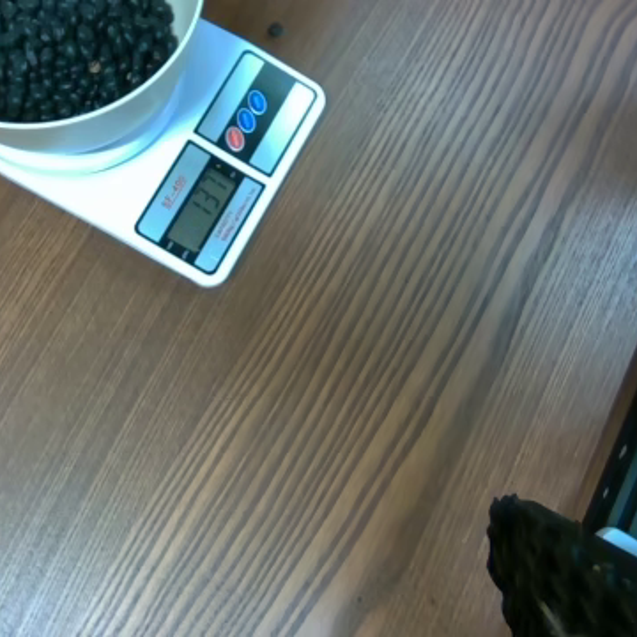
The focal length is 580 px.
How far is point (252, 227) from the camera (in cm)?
34.7
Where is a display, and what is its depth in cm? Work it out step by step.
Position in the image: (206, 204)
Edges: (182, 244), (222, 173)
Apparent size = sqrt((222 - 182)^2 + (244 - 173)^2) = 81 px
True size ≈ 5.1 cm
Depth = focal length * true size / apparent size = 580 * 5.1 / 81 = 36.5 cm
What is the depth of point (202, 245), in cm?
34.1
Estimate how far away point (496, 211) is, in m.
0.375
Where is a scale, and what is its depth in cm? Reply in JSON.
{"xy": [174, 188], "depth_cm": 34.3}
